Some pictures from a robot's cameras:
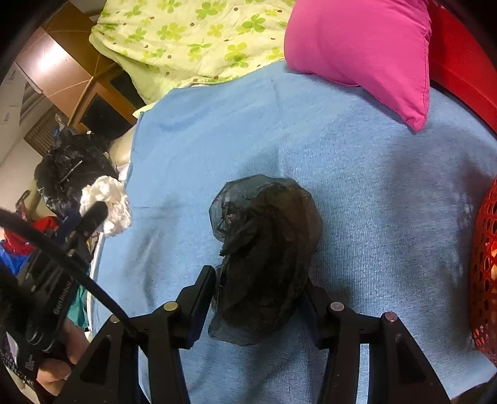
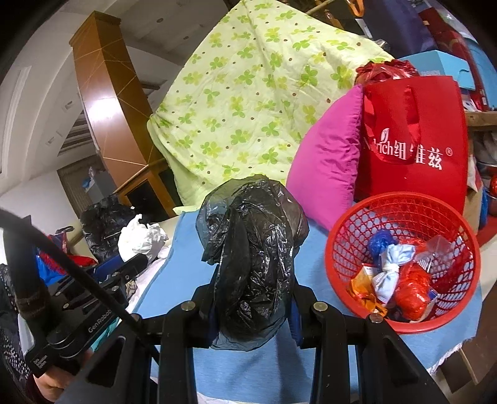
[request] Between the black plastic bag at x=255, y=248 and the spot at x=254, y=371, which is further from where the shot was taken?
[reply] the spot at x=254, y=371
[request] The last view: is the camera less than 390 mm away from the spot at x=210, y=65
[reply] no
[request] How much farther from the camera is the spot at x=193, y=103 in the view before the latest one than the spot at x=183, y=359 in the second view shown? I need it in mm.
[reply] 417 mm
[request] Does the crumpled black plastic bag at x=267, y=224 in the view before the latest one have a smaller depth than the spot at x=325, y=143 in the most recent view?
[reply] yes
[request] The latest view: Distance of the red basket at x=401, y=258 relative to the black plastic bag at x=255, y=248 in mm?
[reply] 212 mm
